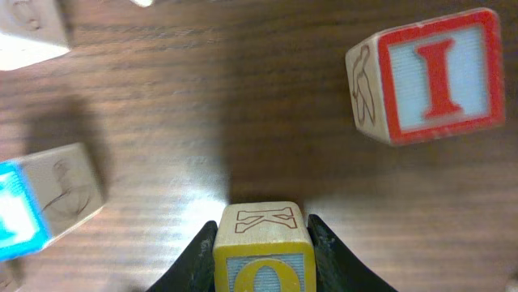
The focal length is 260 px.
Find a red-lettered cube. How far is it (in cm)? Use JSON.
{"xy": [425, 74], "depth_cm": 6.8}
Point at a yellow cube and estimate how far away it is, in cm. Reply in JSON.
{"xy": [263, 251], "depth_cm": 7.7}
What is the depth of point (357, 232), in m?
0.11
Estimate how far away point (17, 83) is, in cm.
10.9
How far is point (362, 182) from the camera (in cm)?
10.6
